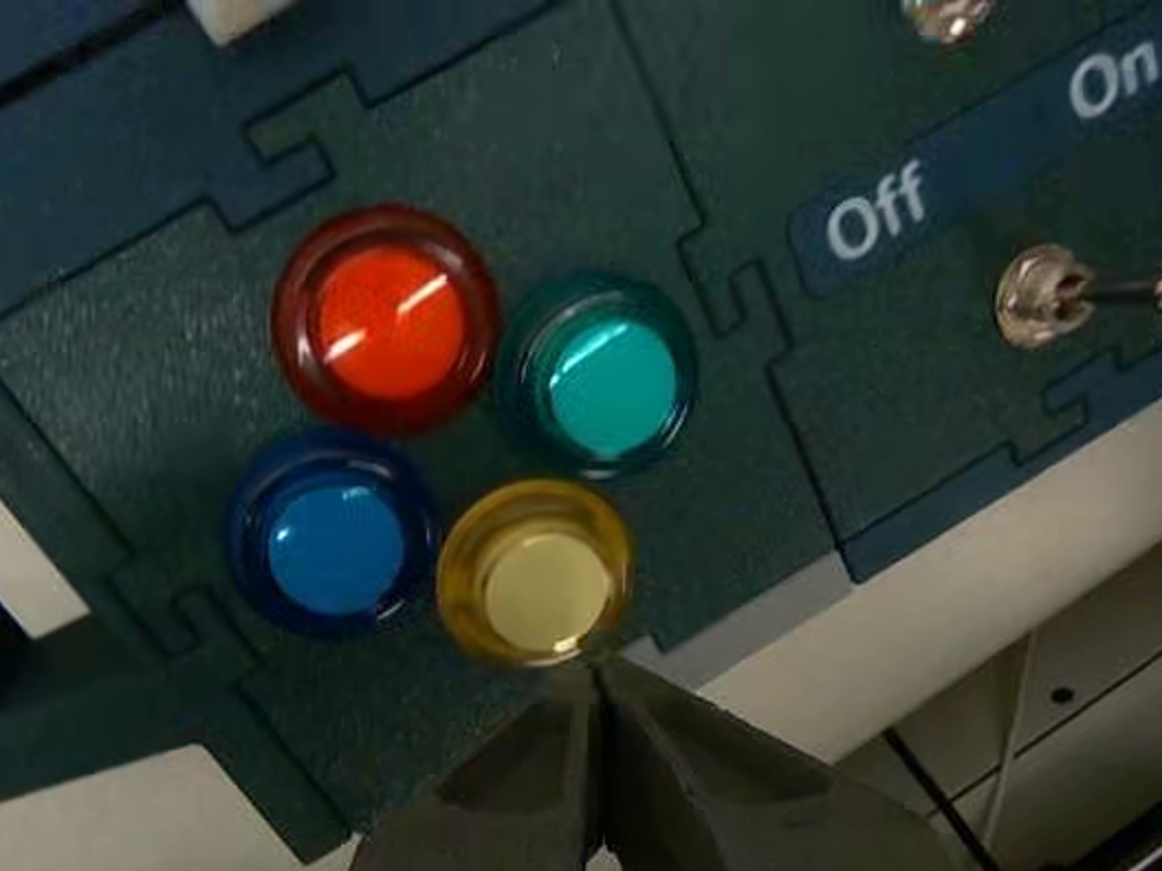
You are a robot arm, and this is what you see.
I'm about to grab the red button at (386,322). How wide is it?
3.2cm
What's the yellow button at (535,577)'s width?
3.3cm
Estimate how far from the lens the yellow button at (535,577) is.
15.3cm
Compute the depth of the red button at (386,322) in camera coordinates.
13.5cm
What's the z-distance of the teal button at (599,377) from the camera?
14.4cm
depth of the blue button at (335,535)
14.3cm
